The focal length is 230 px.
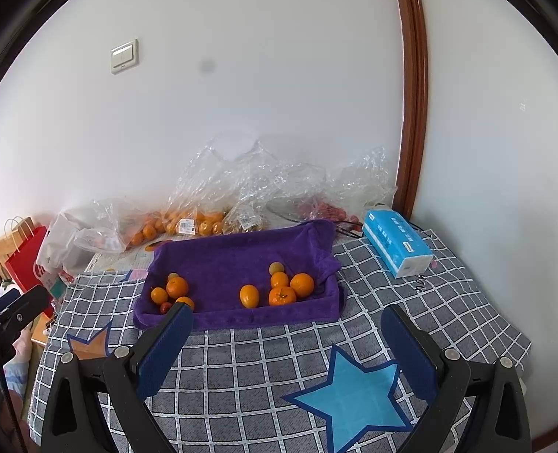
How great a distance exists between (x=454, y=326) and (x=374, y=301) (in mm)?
156

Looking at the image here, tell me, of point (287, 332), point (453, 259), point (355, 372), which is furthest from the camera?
point (453, 259)

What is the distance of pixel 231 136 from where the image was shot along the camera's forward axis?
541 millimetres

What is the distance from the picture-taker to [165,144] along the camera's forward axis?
522mm

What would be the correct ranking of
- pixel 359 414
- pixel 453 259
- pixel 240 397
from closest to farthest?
pixel 359 414
pixel 240 397
pixel 453 259

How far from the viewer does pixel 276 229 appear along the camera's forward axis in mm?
488

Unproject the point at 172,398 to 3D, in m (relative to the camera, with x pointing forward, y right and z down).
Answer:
(0.210, -0.145, 0.224)

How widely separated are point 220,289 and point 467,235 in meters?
0.580

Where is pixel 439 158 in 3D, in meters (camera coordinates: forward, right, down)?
(0.485, 0.435, -0.194)

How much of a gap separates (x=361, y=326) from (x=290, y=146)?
0.463 m

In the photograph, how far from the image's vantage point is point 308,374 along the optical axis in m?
0.250

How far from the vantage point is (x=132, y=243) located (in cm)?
50.9

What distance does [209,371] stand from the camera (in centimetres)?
25.5

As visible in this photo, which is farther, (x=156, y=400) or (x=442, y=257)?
(x=442, y=257)

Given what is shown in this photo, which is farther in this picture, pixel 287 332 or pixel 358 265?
pixel 358 265

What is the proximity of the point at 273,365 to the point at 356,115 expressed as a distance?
2.001 ft

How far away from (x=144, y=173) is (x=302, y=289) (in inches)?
20.91

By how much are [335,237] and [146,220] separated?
48.1cm

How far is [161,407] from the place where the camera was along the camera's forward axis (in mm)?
195

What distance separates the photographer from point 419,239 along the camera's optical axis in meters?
0.388

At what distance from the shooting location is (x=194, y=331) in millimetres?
312

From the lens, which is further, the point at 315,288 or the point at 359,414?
the point at 315,288

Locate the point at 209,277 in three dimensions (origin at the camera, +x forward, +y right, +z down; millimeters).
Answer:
(414, -133, 97)
